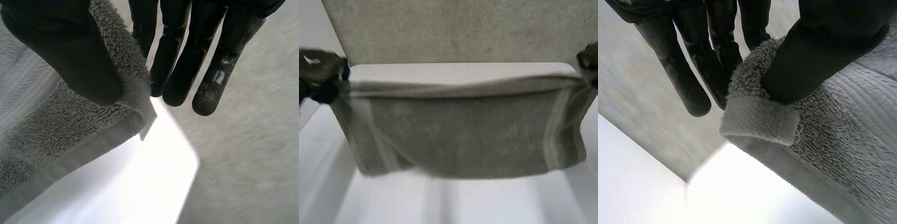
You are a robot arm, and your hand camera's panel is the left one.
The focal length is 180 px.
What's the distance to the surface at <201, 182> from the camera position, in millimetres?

Somewhere near 770 mm.

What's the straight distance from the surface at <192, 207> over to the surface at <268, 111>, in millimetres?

roughly 529 mm

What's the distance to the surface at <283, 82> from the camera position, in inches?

Roughly 21.6 in.

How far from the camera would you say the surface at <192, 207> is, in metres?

The surface at <192, 207> sits about 0.824 m away.

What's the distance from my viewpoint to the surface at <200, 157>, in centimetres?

74.0 cm.

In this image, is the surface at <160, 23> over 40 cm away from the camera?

Yes.

